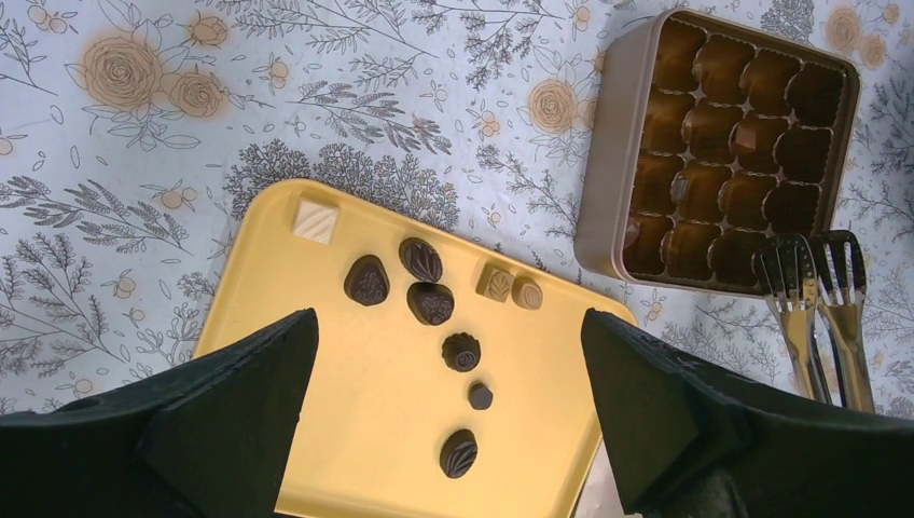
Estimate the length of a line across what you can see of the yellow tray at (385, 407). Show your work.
Physical size ≈ 31.0 cm
Edges: (210, 313), (590, 459)
Apparent size = √((590 − 210)² + (459 − 313)²) = 407 px
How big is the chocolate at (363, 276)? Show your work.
Physical size ≈ 3.2 cm
Edges: (357, 260), (373, 304)
Apparent size = √((373 − 357)² + (304 − 260)²) = 47 px
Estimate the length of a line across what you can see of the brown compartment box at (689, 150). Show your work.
Physical size ≈ 19.5 cm
Edges: (593, 133), (840, 178)
Apparent size = √((840 − 593)² + (178 − 133)²) = 251 px
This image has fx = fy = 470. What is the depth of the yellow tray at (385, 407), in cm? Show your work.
Distance = focal length × physical size / apparent size = 470 × 31.0 / 407 = 35.8 cm
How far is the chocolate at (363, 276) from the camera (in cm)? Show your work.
Distance = focal length × physical size / apparent size = 470 × 3.2 / 47 = 32.0 cm
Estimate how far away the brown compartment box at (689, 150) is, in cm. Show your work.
Distance = focal length × physical size / apparent size = 470 × 19.5 / 251 = 36.5 cm
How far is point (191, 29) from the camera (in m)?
0.28
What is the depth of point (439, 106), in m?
0.32
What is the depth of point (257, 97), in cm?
29.3
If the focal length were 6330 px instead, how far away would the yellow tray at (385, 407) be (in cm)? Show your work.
Distance = focal length × physical size / apparent size = 6330 × 31.0 / 407 = 482.1 cm
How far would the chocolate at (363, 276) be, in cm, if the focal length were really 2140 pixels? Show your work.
Distance = focal length × physical size / apparent size = 2140 × 3.2 / 47 = 145.7 cm
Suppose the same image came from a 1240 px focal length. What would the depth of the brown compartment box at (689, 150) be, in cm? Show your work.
Distance = focal length × physical size / apparent size = 1240 × 19.5 / 251 = 96.3 cm
